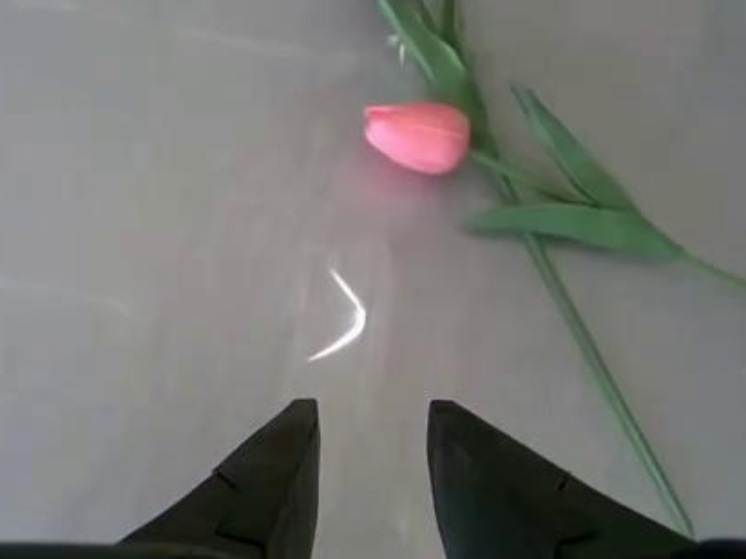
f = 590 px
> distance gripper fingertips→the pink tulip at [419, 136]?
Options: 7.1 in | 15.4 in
7.1 in
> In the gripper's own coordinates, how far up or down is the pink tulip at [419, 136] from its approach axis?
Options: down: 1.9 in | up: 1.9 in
up: 1.9 in
